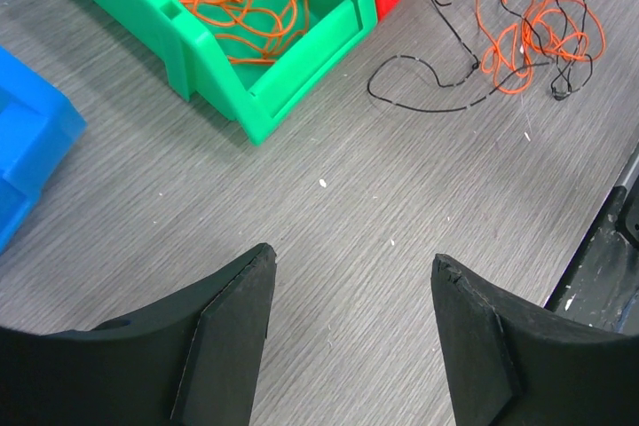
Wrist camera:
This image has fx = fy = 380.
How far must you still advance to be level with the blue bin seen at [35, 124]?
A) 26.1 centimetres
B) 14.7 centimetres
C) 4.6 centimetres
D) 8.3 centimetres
C
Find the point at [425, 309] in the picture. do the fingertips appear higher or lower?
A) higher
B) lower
A
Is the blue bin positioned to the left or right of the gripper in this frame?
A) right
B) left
B
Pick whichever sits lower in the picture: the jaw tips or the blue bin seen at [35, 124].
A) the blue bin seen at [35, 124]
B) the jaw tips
B
